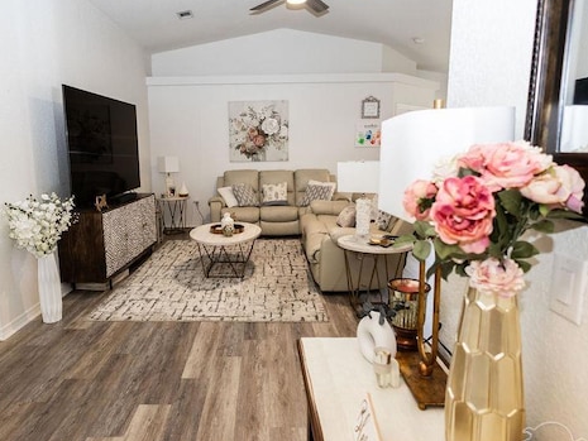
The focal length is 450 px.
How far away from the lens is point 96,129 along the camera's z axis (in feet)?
13.9

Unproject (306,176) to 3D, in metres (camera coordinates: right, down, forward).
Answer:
(0.19, -0.70, 7.20)

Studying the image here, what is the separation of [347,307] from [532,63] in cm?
310

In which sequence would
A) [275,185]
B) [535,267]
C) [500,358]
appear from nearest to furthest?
1. [500,358]
2. [535,267]
3. [275,185]

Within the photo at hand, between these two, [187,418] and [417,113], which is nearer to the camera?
[417,113]

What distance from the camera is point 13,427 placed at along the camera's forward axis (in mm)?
2069

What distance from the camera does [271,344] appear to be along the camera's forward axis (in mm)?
3097

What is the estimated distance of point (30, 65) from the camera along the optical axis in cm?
358

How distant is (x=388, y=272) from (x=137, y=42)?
198 inches

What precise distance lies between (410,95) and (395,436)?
7.67 m

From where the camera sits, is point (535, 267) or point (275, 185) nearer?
point (535, 267)

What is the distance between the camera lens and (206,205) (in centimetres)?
753

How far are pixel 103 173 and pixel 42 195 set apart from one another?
2.96ft

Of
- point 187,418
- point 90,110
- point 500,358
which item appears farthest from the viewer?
point 90,110

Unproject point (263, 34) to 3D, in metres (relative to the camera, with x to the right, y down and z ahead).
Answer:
(-0.51, -3.02, 7.39)

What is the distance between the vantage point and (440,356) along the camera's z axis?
1.30m

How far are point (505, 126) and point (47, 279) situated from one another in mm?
3420

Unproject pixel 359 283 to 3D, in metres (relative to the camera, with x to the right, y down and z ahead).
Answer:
(0.58, 0.57, 4.03)

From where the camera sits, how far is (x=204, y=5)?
538cm

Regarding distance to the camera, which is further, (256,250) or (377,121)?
(377,121)

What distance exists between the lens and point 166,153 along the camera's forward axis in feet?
24.3

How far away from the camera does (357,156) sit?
25.3ft

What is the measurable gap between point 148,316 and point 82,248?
3.28ft
